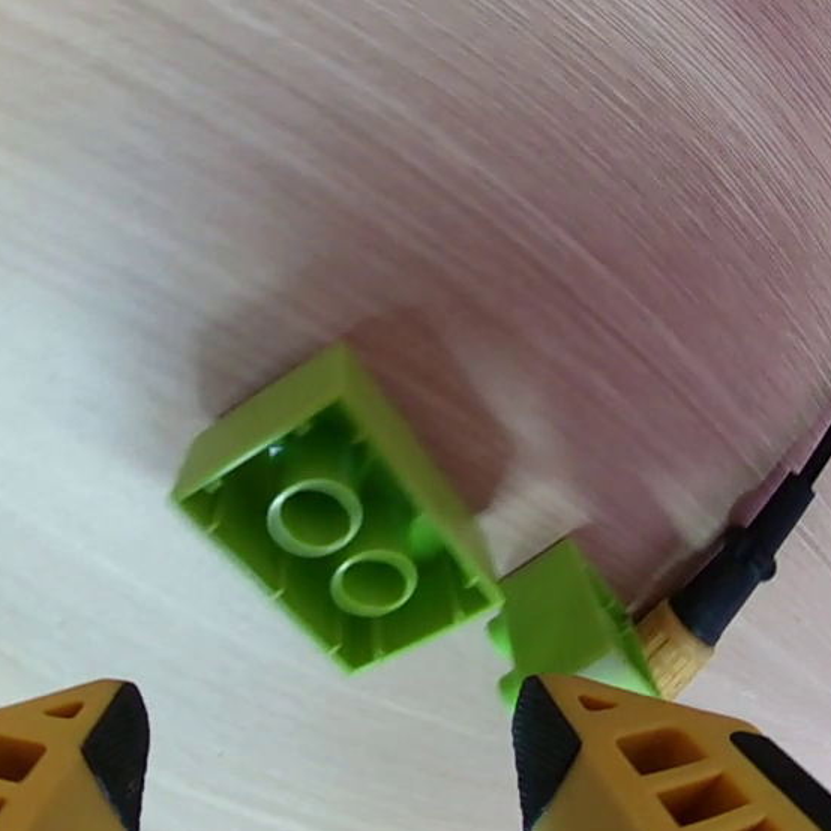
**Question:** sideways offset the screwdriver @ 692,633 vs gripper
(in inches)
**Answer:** right by 3 inches

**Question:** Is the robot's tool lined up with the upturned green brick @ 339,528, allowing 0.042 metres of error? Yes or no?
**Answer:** yes

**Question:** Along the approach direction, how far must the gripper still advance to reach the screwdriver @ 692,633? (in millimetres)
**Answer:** 19 millimetres

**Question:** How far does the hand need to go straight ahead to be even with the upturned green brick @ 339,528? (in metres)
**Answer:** 0.02 metres

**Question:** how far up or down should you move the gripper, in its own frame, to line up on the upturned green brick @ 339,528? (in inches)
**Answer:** up by 1 inch

